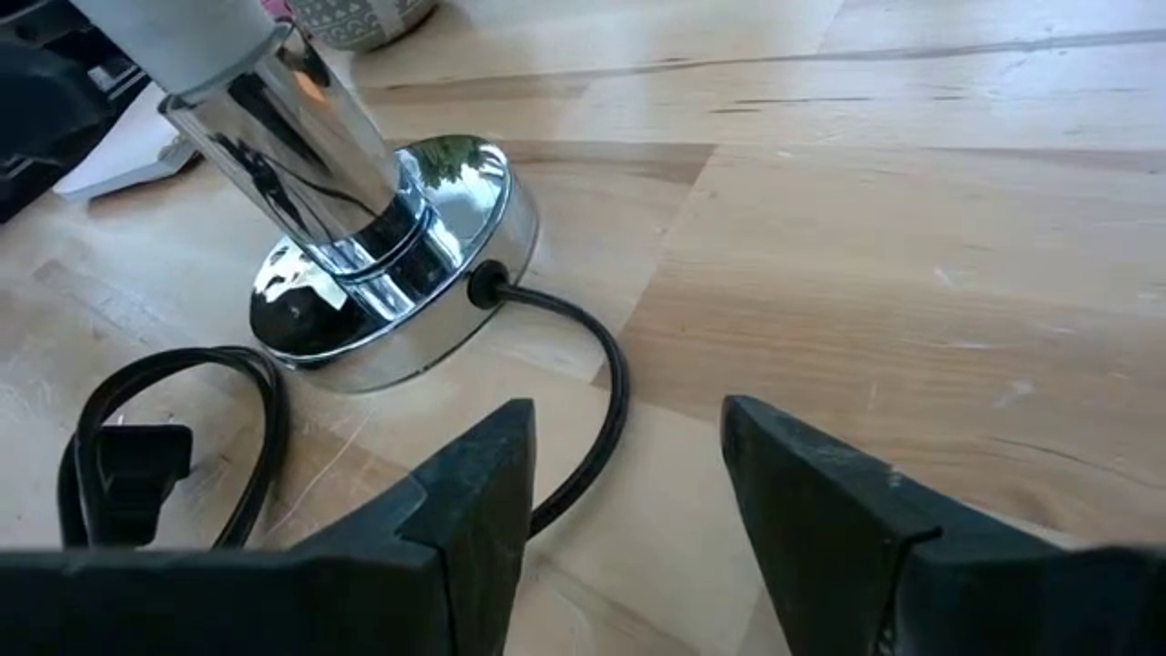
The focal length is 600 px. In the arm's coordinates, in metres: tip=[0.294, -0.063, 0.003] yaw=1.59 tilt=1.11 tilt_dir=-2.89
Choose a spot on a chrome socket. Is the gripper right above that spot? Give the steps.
Chrome socket: at (394, 274)
Spot straight below the gripper: (672, 472)
Offset right in the picture ≈ -0.069 m
Offset up in the picture ≈ 0.065 m
Picture right, in the arm's axes = (cos(yaw), sin(yaw)) = (cos(1.59), sin(1.59)) = (-0.019, 1.000)
Picture up, in the arm's axes = (-sin(yaw), cos(yaw)) = (-1.000, -0.019)
Move = offset right * picture right + offset up * picture up = -0.069 * (-0.019, 1.000) + 0.065 * (-1.000, -0.019) = (-0.064, -0.070) m
Target = tip + move = (0.294, -0.063) + (-0.064, -0.070) = (0.230, -0.133) m
Distance to move = sqrt((-0.064)^2 + (-0.070)^2) = 0.095 m
Lined up (within 0.02 m)? 0.095 >= 0.02, so no
